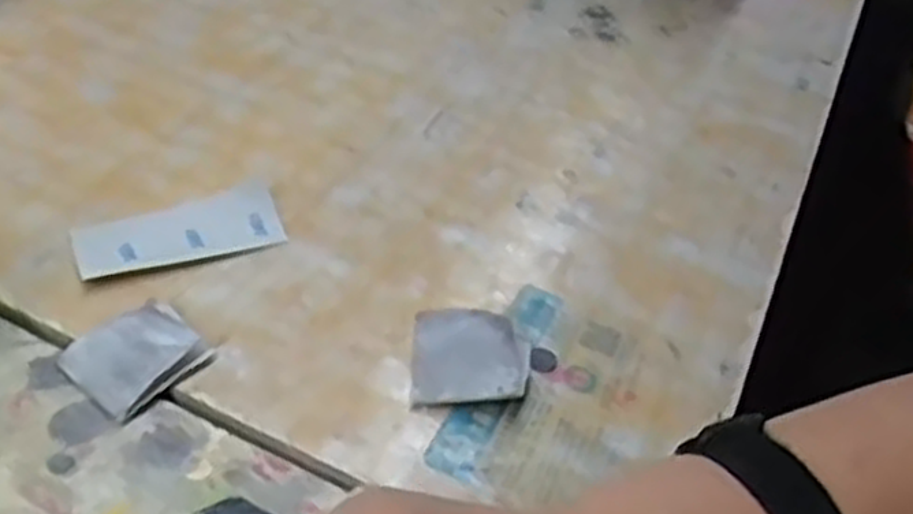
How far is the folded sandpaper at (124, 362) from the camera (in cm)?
43.4
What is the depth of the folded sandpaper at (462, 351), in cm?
45.0
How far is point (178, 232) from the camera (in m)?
0.50
